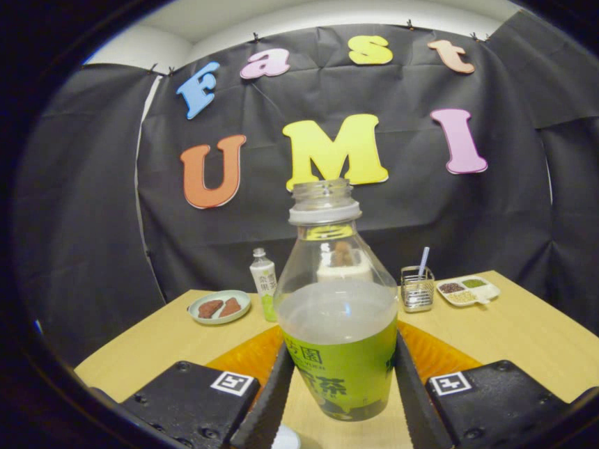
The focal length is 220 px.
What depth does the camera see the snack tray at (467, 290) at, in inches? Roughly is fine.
17 in.
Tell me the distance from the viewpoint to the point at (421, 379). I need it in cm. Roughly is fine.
Around 6 cm.
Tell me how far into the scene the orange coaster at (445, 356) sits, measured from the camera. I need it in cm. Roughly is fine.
7 cm, roughly.
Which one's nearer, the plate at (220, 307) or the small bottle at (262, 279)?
The small bottle, by the look of it.
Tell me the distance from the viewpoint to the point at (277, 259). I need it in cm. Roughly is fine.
Roughly 77 cm.
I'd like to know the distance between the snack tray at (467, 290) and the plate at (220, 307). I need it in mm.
My estimate is 710 mm.
